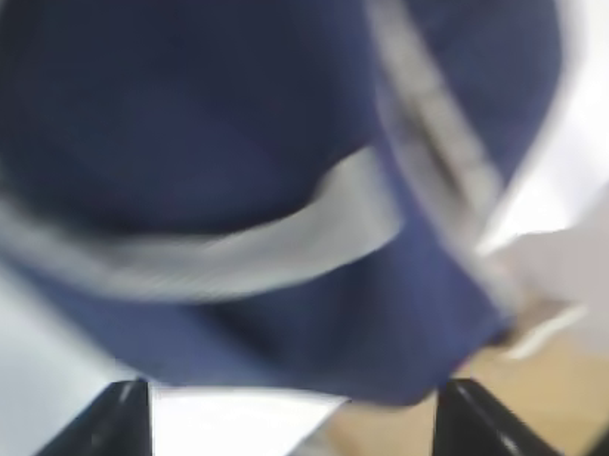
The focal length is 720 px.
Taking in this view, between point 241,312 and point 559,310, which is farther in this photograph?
point 559,310

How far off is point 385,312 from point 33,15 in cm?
11.7

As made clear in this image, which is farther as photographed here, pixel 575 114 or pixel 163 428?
pixel 575 114

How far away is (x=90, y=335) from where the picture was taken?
314 mm

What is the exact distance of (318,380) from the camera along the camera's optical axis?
0.769 feet

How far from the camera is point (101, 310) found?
10.37 inches

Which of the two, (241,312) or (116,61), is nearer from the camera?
(116,61)

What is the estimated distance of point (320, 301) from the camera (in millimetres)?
207

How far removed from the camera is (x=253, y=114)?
0.178 m

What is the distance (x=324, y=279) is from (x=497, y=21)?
0.124 metres

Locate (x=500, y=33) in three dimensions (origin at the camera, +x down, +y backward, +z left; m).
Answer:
(-0.069, -0.261, -0.069)

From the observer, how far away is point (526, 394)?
57.71 inches

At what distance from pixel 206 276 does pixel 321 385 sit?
0.064m

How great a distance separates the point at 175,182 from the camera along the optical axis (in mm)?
199

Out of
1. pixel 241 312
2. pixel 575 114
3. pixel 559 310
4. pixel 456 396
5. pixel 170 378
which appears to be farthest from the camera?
pixel 559 310

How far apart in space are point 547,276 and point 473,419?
52.66 inches

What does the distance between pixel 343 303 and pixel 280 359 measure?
45 mm

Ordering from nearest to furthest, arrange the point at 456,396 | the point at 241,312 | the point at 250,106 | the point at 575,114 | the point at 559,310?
the point at 456,396, the point at 250,106, the point at 241,312, the point at 575,114, the point at 559,310

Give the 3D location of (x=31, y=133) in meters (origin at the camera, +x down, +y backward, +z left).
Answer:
(-0.027, -0.204, 0.077)

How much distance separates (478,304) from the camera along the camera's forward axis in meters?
0.195

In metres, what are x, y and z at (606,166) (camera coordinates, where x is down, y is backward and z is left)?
(-0.045, -0.535, -0.217)

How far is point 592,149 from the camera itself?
0.530 meters

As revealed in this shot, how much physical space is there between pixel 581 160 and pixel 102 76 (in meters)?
0.418
